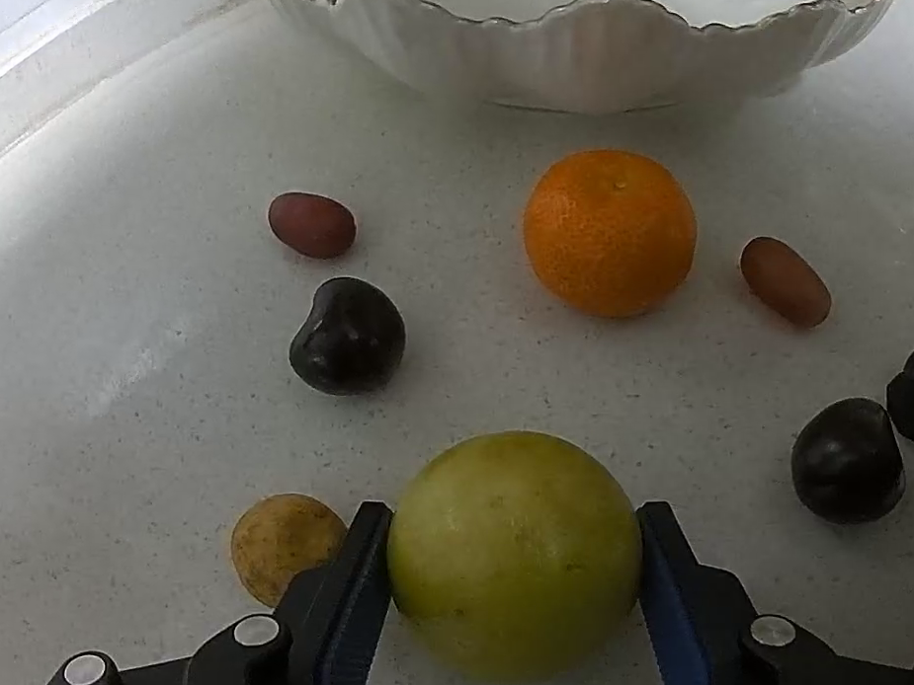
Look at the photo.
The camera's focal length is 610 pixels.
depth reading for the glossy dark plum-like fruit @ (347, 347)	14 centimetres.
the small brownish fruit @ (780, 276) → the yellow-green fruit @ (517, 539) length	11 centimetres.
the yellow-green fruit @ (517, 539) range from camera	9 centimetres.
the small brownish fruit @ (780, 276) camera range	15 centimetres.
